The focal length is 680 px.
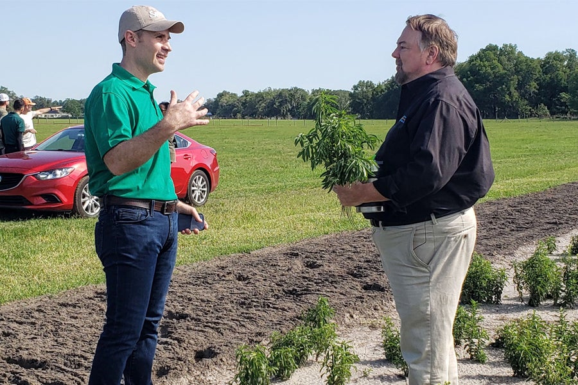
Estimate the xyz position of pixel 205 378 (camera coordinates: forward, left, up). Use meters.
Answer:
(4.76, 0.59, -1.31)

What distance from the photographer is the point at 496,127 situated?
78.7 metres

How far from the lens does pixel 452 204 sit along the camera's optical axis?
345cm

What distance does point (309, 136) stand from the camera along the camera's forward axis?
362 centimetres

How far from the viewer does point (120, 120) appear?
10.7 ft

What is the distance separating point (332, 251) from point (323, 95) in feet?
17.4

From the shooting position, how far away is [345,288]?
702 centimetres

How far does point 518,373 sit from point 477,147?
2.26 m

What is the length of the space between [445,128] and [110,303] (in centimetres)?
189

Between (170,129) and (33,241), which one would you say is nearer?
(170,129)

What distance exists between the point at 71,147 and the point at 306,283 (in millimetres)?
6982

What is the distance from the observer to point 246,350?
5211 mm

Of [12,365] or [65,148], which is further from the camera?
[65,148]

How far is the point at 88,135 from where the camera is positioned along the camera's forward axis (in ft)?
11.3

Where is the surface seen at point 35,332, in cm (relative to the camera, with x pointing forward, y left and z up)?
(548, 205, -113)

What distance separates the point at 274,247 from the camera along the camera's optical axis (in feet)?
30.1

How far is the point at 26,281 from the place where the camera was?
285 inches

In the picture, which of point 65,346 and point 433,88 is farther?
point 65,346

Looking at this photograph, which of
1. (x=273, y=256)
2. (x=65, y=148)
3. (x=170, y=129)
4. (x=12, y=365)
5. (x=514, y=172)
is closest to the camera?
(x=170, y=129)

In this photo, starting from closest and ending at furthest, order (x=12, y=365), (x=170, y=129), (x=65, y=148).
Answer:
(x=170, y=129)
(x=12, y=365)
(x=65, y=148)

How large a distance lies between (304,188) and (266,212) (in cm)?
472

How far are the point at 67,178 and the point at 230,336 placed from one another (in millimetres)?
6785

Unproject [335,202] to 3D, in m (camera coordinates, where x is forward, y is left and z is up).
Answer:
(13.88, -0.95, -0.20)
